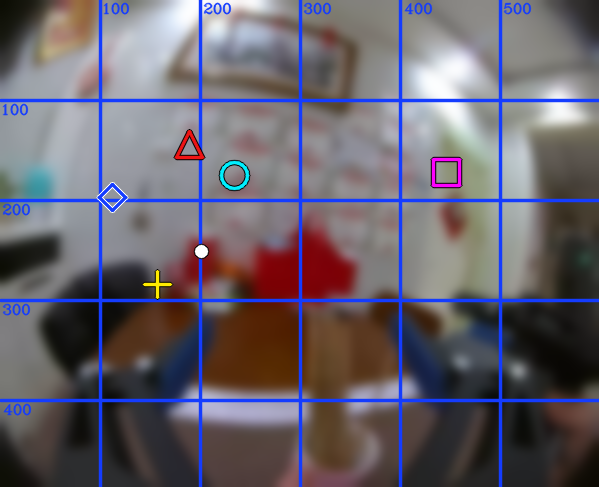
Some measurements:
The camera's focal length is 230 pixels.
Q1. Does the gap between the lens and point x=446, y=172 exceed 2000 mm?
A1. nope

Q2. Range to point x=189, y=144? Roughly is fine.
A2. about 858 mm

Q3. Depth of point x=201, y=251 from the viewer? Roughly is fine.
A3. about 814 mm

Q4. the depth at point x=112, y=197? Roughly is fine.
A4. about 777 mm

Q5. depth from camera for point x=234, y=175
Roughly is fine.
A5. about 940 mm

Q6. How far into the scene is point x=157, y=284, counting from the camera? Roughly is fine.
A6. about 897 mm

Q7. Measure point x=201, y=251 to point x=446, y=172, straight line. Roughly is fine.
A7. about 1664 mm

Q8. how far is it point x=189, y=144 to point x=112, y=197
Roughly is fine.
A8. about 446 mm

